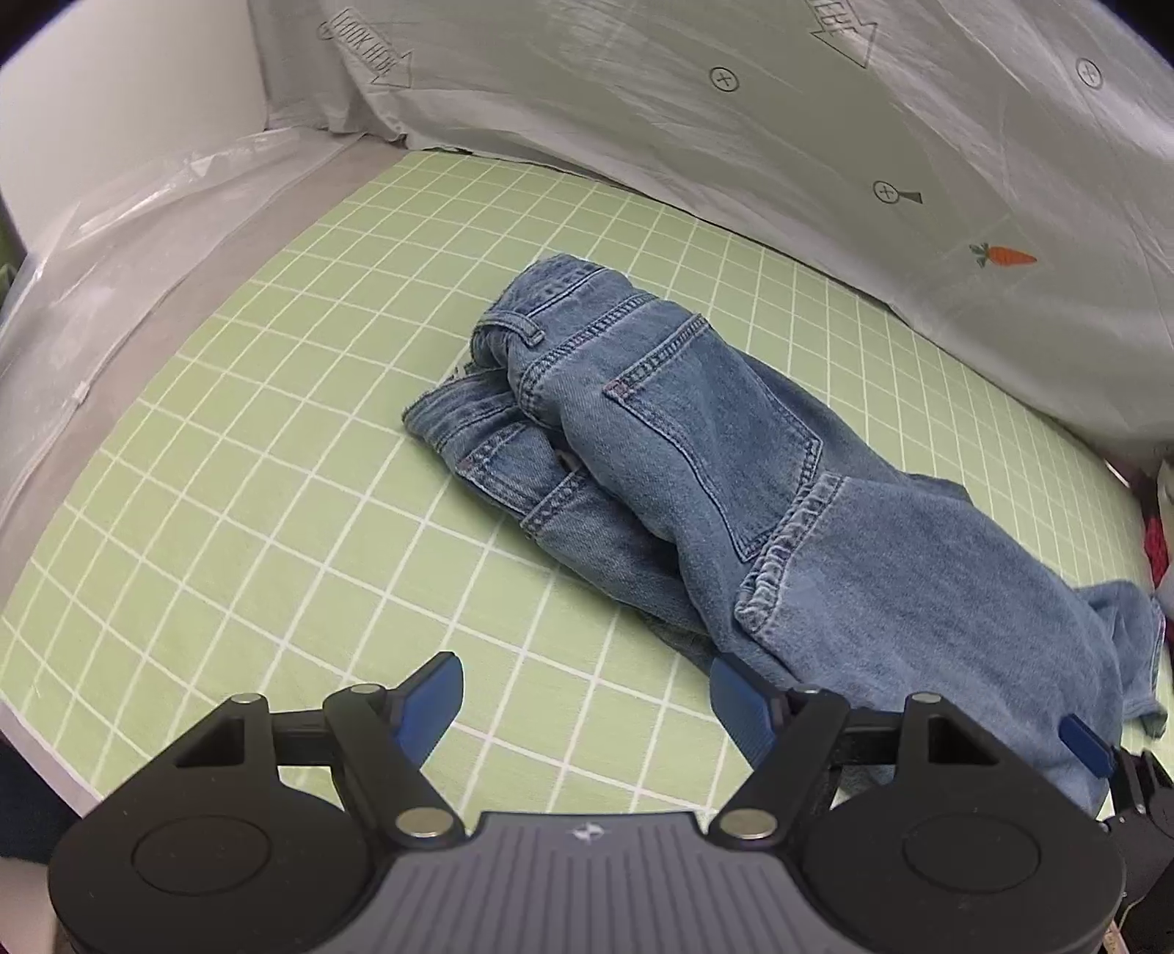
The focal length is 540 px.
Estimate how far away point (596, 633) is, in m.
0.291
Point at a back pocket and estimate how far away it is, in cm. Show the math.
Pixel: (695, 392)
Edge pixels: (655, 349), (788, 509)
Apparent size = sqrt((788 - 655)**2 + (509 - 349)**2) = 208 px
Actual size ~ 12.4 cm
Distance from the camera = focal length * actual size / apparent size = 540 * 12.4 / 208 = 32.2 cm
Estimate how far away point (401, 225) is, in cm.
43.7
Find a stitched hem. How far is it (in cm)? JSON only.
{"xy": [752, 591], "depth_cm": 29.0}
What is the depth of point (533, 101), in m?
0.469
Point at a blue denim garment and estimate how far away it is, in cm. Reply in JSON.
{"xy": [674, 459], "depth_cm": 27.3}
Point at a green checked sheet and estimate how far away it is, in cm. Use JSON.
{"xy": [258, 531], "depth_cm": 28.3}
